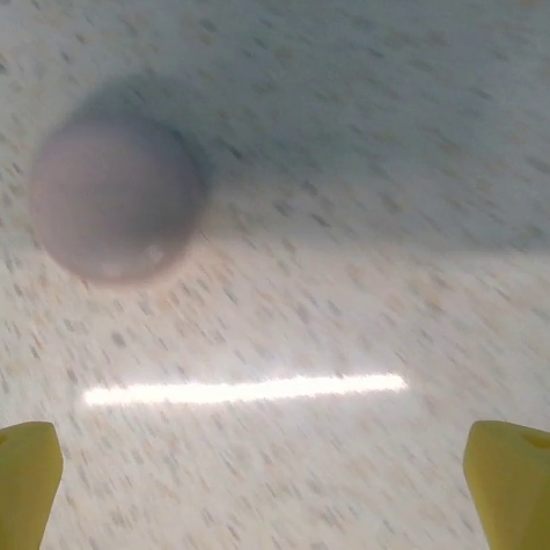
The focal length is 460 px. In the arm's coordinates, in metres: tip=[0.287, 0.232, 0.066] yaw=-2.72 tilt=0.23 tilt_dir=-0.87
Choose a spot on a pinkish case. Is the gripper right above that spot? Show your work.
Pinkish case: at (116, 214)
Going straight down, the gripper lands at: (272, 341)
Error right in the picture ≈ -0.041 m
Error up in the picture ≈ 0.043 m
Picture right, in the arm's axes = (cos(yaw), sin(yaw)) = (cos(-2.72), sin(-2.72)) = (-0.912, -0.409)
Picture up, in the arm's axes = (-sin(yaw), cos(yaw)) = (0.409, -0.912)
Move = error right × picture right + error up × picture up = -0.041 × (-0.912, -0.409) + 0.043 × (0.409, -0.912) = (0.055, -0.022) m
Target = tip + move = (0.287, 0.232) + (0.055, -0.022) = (0.342, 0.210) m
Length of the move = √(0.055² + (-0.022)²) = 0.059 m
Lined up (within 0.02 m)? 0.059 ≥ 0.02, so no
